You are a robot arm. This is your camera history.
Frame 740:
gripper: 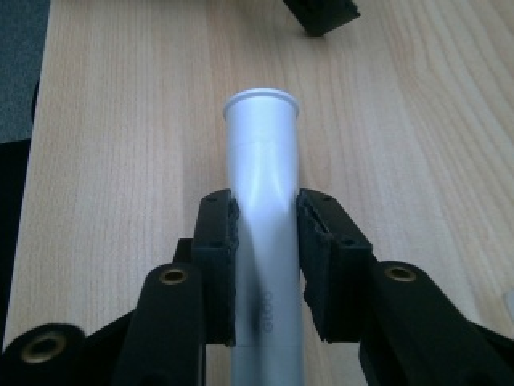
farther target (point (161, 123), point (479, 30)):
point (479, 30)
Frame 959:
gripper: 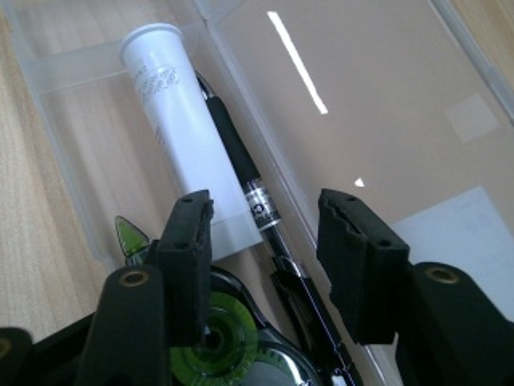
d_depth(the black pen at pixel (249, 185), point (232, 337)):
2.3 centimetres
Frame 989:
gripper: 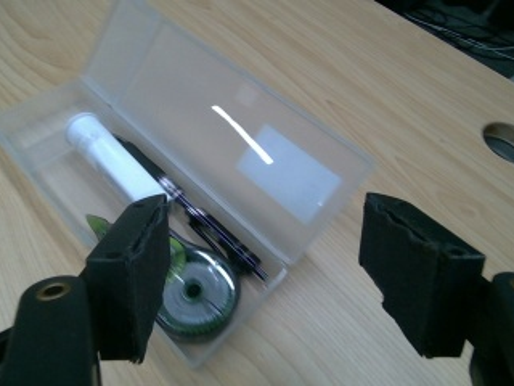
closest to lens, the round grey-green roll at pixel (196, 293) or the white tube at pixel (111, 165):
the round grey-green roll
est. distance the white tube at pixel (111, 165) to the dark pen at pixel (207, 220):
6.9 centimetres
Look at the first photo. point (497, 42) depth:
18.9 centimetres
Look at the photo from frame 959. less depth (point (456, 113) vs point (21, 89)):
point (21, 89)
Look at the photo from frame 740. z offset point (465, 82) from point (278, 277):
9.6 centimetres
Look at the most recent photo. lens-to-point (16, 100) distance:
25.8 centimetres
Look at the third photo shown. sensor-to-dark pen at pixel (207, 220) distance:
21.9 centimetres
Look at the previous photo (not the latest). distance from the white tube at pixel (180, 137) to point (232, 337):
7.0 centimetres
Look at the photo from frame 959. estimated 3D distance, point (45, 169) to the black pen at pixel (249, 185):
7.8 centimetres
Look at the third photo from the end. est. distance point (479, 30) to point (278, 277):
19.1 centimetres
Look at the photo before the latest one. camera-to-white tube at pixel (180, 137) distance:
12.2 centimetres
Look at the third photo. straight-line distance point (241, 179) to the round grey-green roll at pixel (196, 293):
6.9 centimetres
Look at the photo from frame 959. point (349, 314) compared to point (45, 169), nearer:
point (349, 314)
